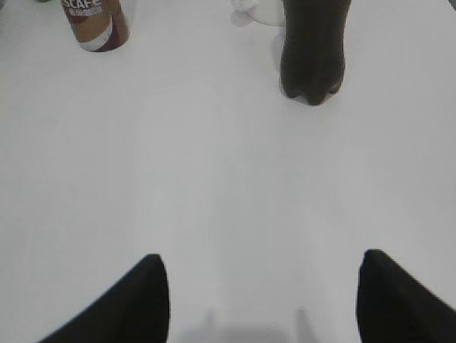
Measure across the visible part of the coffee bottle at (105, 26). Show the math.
Actual size ≈ 5.4 cm
Endpoints: (71, 26), (126, 26)
Size in pixels = 126 - 71 = 55 px
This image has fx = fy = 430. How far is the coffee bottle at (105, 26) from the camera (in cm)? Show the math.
Depth = focal length · actual size / size in pixels = 430 · 5.4 / 55 = 42.2 cm
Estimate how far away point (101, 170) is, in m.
0.359
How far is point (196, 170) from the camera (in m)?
0.357
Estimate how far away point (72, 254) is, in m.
0.314
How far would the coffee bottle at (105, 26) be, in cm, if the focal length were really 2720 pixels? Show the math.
Depth = focal length · actual size / size in pixels = 2720 · 5.4 / 55 = 267.1 cm
